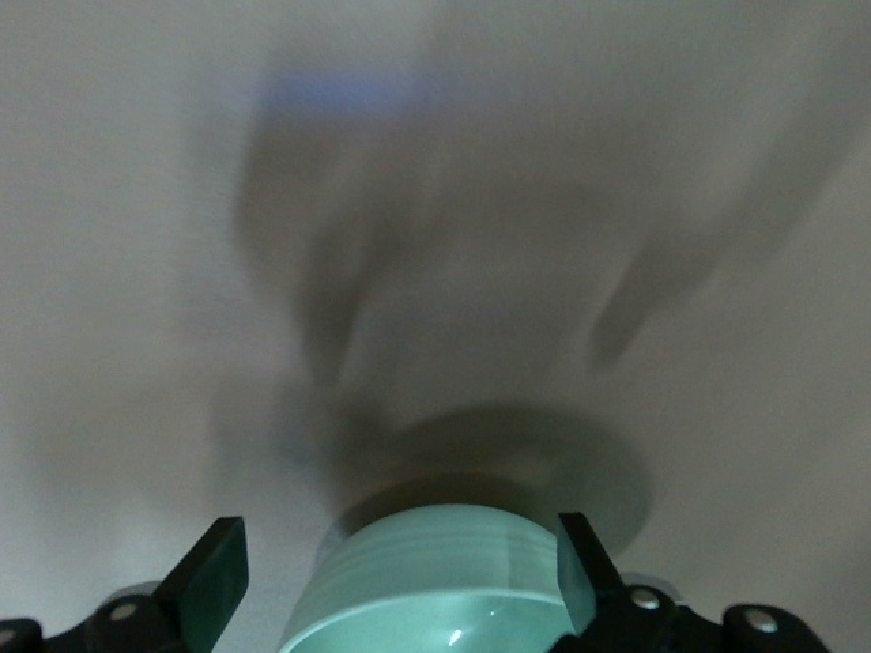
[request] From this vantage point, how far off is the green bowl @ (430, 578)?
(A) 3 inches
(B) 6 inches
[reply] B
